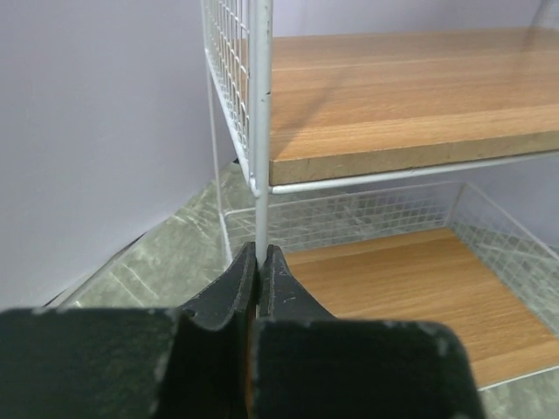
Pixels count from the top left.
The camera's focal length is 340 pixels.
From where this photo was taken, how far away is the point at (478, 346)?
325 millimeters.
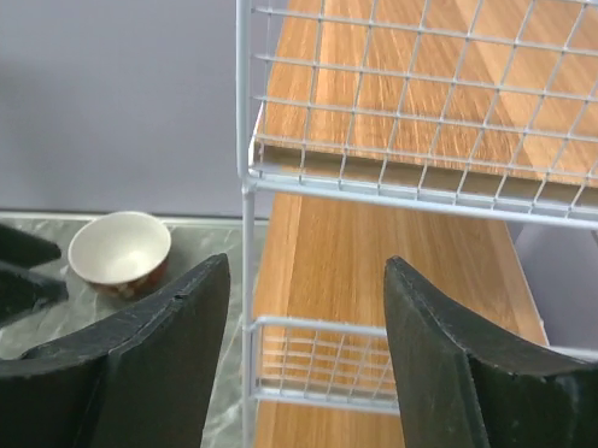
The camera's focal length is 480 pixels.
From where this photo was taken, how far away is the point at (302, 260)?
332 millimeters.
